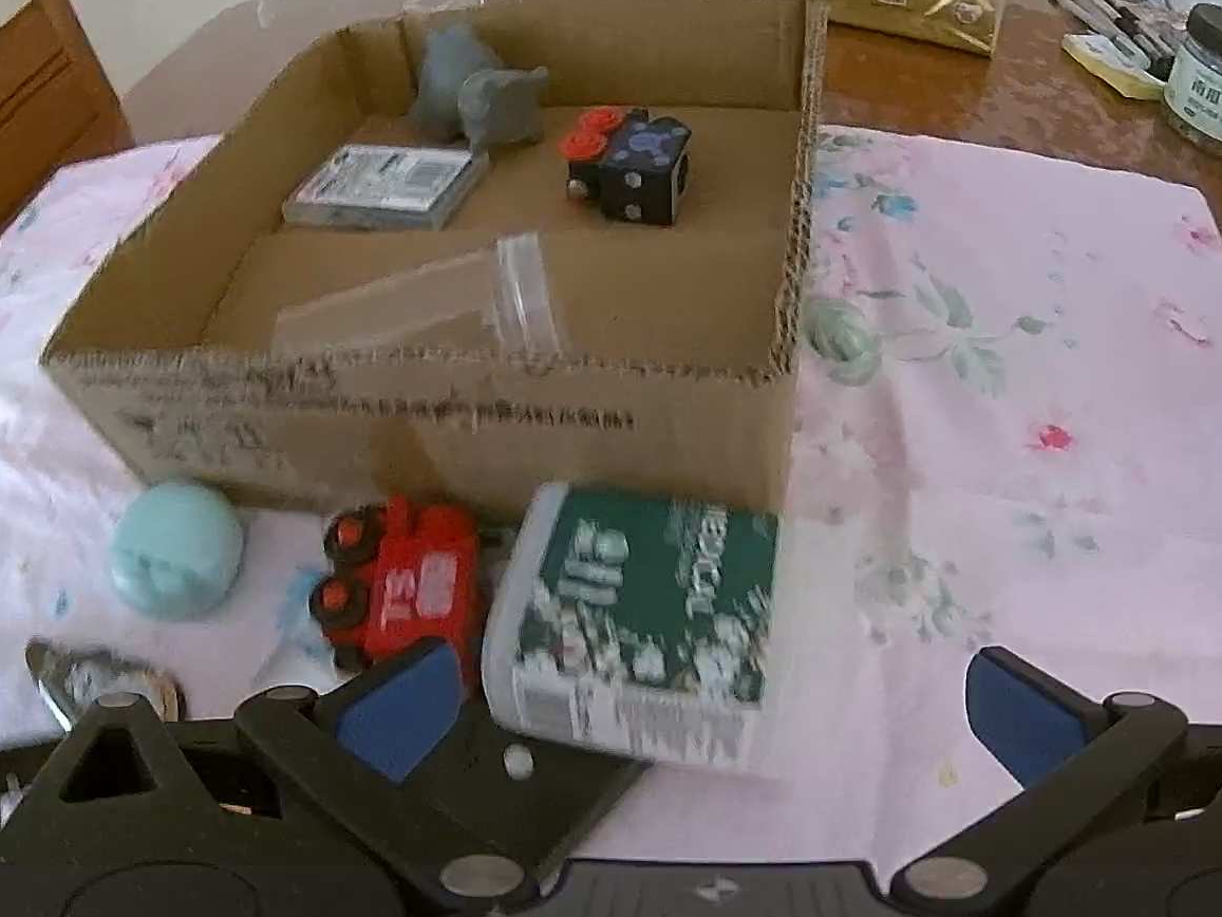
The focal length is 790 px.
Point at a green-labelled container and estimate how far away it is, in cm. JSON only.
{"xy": [638, 609], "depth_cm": 17.5}
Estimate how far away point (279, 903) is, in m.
0.05
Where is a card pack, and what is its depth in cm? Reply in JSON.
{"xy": [379, 188], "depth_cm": 31.4}
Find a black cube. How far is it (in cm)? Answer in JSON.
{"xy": [638, 165], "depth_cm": 28.4}
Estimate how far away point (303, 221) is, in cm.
31.6
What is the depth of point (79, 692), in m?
0.19
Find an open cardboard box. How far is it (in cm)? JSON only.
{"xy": [448, 418], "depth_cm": 19.5}
